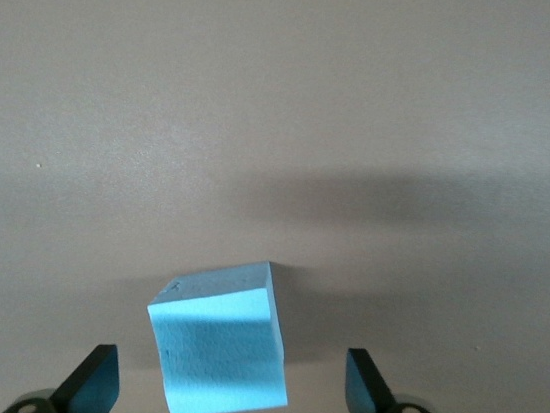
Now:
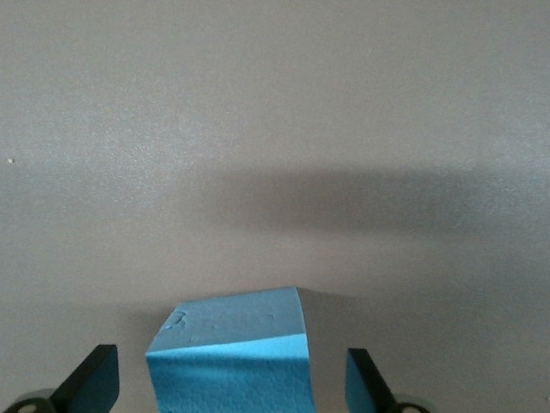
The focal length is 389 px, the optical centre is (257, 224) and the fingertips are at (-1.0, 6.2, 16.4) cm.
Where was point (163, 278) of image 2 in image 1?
[161, 256]
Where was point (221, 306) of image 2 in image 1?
[208, 276]
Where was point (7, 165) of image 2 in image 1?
[36, 169]
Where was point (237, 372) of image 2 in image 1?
[217, 318]
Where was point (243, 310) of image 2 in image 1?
[224, 278]
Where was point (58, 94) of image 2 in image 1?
[75, 111]
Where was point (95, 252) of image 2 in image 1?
[107, 237]
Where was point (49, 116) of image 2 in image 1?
[69, 129]
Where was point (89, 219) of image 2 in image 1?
[102, 210]
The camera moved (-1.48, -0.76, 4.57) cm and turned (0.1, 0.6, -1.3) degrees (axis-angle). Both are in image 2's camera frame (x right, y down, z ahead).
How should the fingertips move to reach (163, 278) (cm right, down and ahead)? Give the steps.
Same point in image 1: (161, 256)
Lens distortion: small
With the camera's turn undone = (161, 256) rotated by (-0.1, -0.6, 1.3) degrees = (156, 255)
Shift in y = 255 - 278 = -23 px
Pixels from centre = 255 - 224 = 31 px
Depth = (focal length * move down - pixels from centre * move ahead) / shift = (389 * (-0.76) - 31 * 4.57) / (-23) = (-295.64 - 141.67) / (-23) = -437.31 / (-23) = 19.0 cm
Right of the camera = (x - centre x) * depth / focal length = (163 - 257) * 19.0 / 389 = -4.6 cm
Down from the camera = (y - centre y) * depth / focal length = (278 - 224) * 19.0 / 389 = 2.6 cm
From the fingertips = (right, down, depth) - fingertips = (-4.6, 2.6, 19.0) - (-1.0, 6.2, 16.4) = (-3.6, -3.6, 2.6) cm
Between the fingers? no
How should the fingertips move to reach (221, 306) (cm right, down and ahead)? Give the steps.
Same point in image 1: (208, 276)
Lens distortion: small
With the camera's turn undone = (208, 276) rotated by (-0.1, -0.6, 1.3) degrees = (203, 276)
Shift in y = 276 - 306 = -30 px
Pixels from centre = 276 - 224 = 52 px
Depth = (focal length * move down - pixels from centre * move ahead) / shift = (389 * (-0.76) - 52 * 4.57) / (-30) = (-295.64 - 237.64) / (-30) = -533.28 / (-30) = 17.8 cm
Right of the camera = (x - centre x) * depth / focal length = (221 - 257) * 17.8 / 389 = -1.6 cm
Down from the camera = (y - centre y) * depth / focal length = (306 - 224) * 17.8 / 389 = 3.8 cm
From the fingertips = (right, down, depth) - fingertips = (-1.6, 3.8, 17.8) - (-1.0, 6.2, 16.4) = (-0.6, -2.4, 1.4) cm
Between the fingers? no
